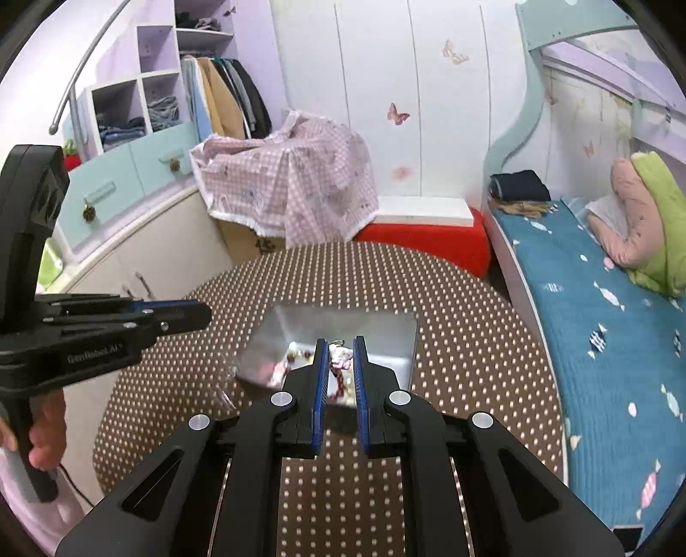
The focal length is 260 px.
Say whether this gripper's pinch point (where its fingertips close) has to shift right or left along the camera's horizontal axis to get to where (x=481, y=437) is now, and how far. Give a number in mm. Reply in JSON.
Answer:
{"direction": "right", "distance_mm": 36}

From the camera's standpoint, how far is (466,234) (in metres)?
1.195

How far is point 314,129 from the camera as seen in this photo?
3.831ft

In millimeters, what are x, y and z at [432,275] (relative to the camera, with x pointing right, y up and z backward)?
(139, 15, -376)

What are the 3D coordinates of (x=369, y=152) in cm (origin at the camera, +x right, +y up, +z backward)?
(17.9, 77.4, -140.2)

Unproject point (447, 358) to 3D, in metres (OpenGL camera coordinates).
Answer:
(0.117, -0.079, -0.261)

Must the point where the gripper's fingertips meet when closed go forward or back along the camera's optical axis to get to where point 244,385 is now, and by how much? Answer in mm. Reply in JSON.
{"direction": "forward", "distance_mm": 74}

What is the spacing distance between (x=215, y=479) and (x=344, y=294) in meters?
0.324

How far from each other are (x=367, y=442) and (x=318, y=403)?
21 mm

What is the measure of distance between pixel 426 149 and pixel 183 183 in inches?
50.14

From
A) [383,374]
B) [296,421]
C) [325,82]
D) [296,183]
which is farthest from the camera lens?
[325,82]

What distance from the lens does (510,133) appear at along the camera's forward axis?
1.056 m

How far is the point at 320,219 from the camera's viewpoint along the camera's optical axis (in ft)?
3.235

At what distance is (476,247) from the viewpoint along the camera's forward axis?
1.224 meters

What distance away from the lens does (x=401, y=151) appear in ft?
4.454

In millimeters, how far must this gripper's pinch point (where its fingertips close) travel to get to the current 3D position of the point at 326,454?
134

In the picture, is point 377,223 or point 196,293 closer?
point 196,293

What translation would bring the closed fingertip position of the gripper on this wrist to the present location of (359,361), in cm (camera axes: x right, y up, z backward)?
(0.7, 0.8, 3.2)

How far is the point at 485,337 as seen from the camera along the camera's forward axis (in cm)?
27.0

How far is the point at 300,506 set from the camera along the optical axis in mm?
161

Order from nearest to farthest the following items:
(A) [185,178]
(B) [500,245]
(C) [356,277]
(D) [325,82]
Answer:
1. (C) [356,277]
2. (A) [185,178]
3. (B) [500,245]
4. (D) [325,82]

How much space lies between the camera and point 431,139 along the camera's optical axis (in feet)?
4.136

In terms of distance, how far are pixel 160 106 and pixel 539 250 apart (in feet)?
5.652

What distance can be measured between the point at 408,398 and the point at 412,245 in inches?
51.20

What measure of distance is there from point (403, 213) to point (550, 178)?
3.278ft

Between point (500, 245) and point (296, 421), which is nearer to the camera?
point (296, 421)

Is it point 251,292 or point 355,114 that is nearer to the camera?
point 251,292
